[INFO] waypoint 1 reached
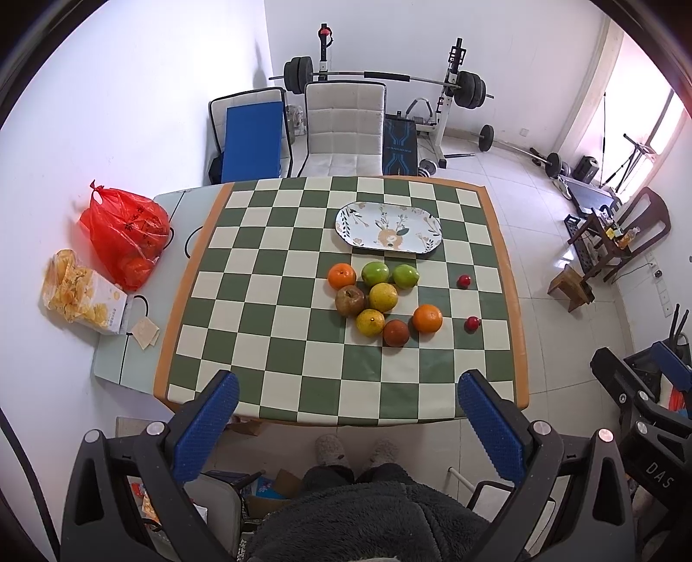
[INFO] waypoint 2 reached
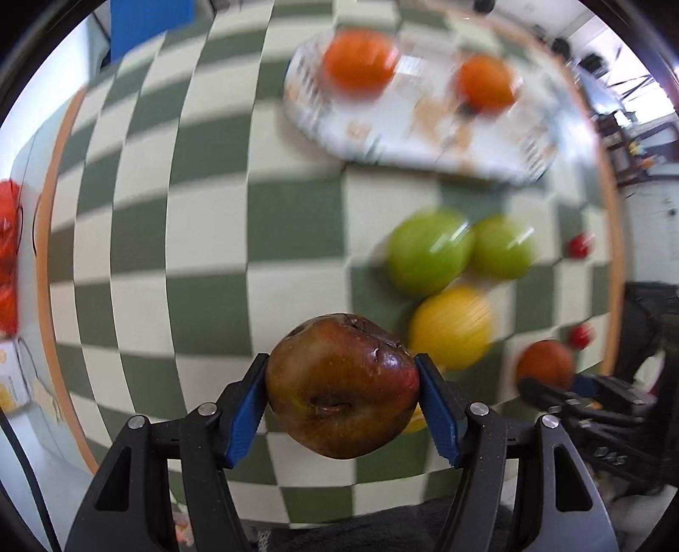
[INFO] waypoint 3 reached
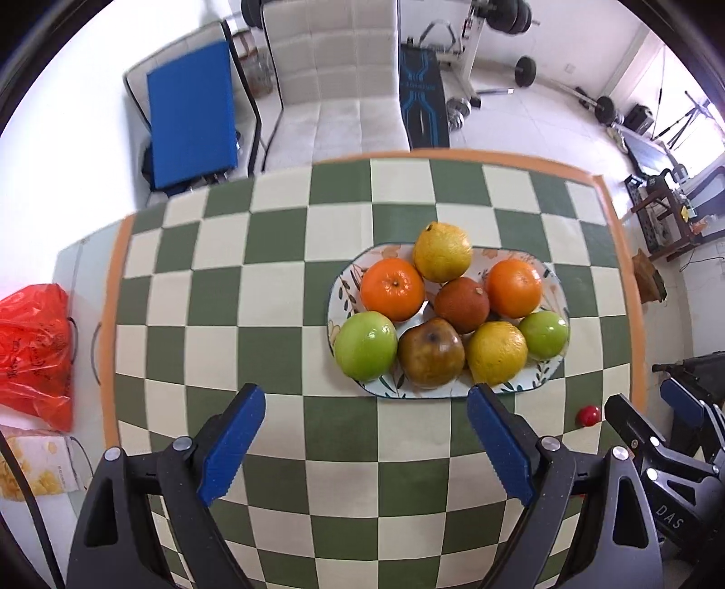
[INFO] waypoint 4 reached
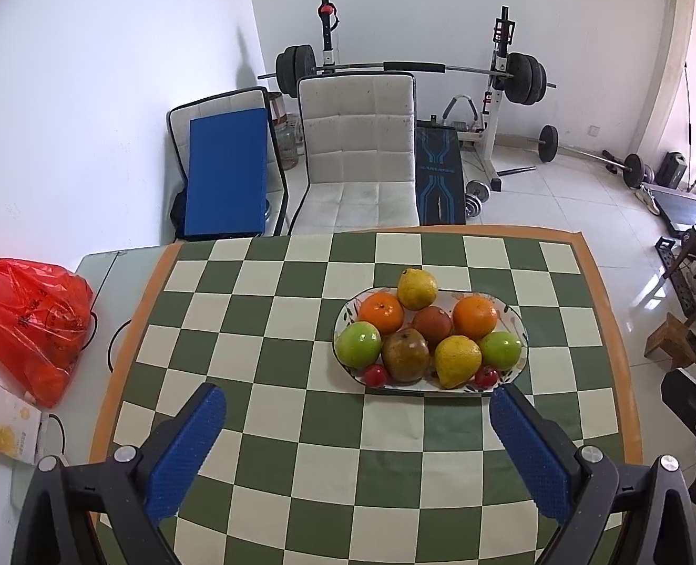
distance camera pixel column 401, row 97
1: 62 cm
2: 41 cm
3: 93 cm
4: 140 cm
3: 93 cm
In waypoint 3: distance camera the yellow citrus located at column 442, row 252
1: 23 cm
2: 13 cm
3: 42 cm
1: 23 cm
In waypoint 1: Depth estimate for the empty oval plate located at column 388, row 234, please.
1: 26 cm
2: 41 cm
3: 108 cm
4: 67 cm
4: 67 cm
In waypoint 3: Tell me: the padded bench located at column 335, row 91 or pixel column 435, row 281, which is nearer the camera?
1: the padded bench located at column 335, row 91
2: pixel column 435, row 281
2: pixel column 435, row 281
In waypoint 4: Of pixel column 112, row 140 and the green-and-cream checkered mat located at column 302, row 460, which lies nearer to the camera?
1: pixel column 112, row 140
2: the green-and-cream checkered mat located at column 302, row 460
2: the green-and-cream checkered mat located at column 302, row 460
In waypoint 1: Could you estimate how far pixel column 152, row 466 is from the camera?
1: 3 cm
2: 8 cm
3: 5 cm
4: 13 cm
3: 5 cm
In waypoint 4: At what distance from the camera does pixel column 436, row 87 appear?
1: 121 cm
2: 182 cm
2: 182 cm
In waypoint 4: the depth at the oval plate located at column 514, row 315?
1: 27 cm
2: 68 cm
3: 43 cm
3: 43 cm
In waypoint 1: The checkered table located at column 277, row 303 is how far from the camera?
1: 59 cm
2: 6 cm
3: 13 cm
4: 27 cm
1: 59 cm
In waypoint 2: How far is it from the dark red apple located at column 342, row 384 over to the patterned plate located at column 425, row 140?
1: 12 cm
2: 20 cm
2: 20 cm
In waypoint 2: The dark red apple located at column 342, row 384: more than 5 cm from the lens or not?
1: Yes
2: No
1: Yes
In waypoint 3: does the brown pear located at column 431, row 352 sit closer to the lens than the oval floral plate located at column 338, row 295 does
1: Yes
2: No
1: Yes
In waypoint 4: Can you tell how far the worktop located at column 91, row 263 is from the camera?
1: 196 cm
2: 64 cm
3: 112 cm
2: 64 cm
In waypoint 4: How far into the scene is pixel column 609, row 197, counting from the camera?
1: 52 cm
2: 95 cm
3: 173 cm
3: 173 cm
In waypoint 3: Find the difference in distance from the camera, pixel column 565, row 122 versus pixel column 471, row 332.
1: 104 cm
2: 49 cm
1: 104 cm
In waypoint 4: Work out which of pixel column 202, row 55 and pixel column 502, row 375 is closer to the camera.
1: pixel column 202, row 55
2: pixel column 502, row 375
2: pixel column 502, row 375
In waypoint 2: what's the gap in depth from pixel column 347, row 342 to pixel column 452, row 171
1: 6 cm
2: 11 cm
2: 11 cm
